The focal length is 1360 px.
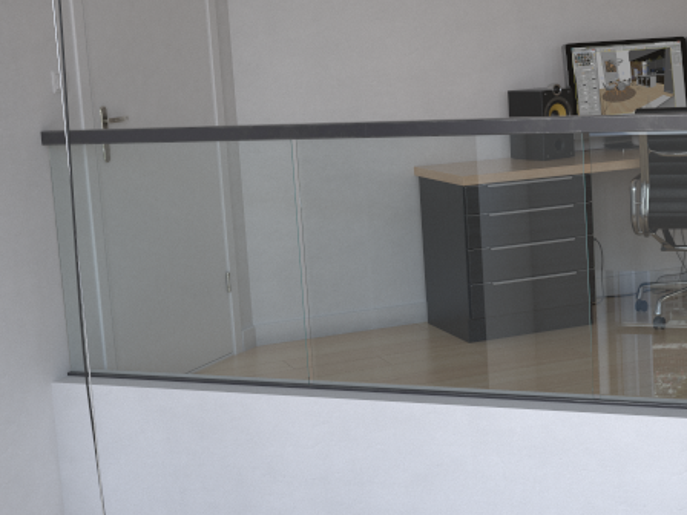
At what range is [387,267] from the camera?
14.6 feet

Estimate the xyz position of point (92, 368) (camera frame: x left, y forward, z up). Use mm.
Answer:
(906, 5076, -404)

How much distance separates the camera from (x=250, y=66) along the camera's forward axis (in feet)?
20.1

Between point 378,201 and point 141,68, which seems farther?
point 141,68

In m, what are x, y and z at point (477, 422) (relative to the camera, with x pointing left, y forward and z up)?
(-0.43, 4.29, -0.52)

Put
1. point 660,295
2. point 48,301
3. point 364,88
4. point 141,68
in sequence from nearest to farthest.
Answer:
point 660,295, point 48,301, point 141,68, point 364,88

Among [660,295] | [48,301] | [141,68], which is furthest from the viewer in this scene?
[141,68]

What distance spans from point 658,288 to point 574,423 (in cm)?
49

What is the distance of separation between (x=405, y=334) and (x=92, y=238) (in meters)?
1.25

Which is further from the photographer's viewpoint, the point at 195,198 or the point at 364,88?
the point at 364,88

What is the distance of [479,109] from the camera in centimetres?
648

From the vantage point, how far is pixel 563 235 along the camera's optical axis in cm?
416

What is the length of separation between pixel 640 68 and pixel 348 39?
57.8 inches

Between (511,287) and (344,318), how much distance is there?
2.01 feet

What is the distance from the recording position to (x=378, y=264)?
4.47 metres

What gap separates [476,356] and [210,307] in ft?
3.26

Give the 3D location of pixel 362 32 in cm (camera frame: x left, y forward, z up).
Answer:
(-9, 625, 103)

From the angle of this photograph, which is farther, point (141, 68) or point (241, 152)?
point (141, 68)

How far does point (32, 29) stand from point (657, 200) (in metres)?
2.32

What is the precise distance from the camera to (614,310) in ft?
13.5

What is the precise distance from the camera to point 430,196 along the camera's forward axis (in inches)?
171

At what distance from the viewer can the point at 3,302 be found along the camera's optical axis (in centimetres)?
482

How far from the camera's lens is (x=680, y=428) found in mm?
3992
